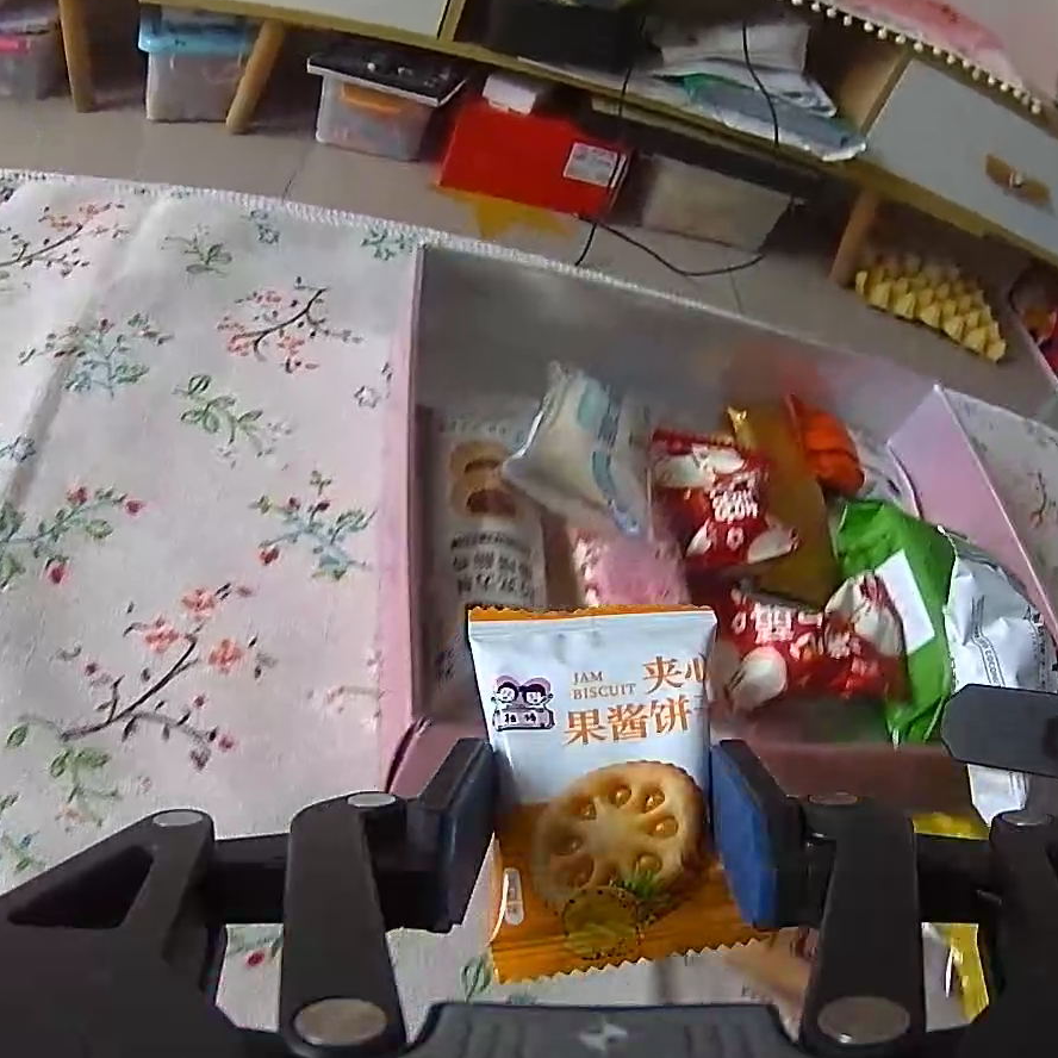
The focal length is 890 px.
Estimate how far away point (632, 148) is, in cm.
102.6
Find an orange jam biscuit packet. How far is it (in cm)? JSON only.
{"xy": [591, 701], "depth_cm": 14.6}
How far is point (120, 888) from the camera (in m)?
0.080
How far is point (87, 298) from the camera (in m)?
0.288
